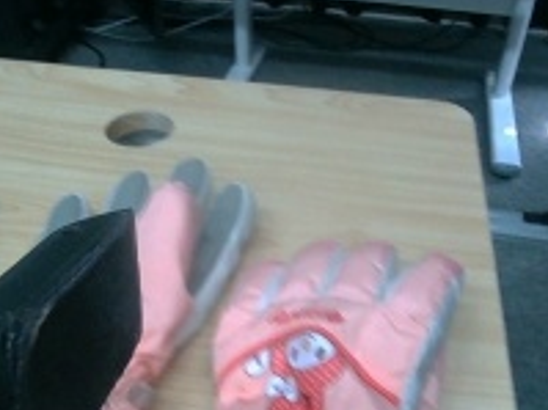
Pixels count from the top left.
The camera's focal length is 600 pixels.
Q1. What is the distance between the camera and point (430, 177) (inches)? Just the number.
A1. 16.0

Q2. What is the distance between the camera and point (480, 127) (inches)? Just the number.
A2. 60.3

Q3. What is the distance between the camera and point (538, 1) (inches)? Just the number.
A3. 75.8

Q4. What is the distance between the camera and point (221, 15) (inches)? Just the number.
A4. 82.3

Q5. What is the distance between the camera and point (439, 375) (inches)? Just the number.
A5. 10.1

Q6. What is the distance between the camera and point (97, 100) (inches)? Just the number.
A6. 19.1

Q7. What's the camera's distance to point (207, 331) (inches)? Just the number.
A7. 12.1

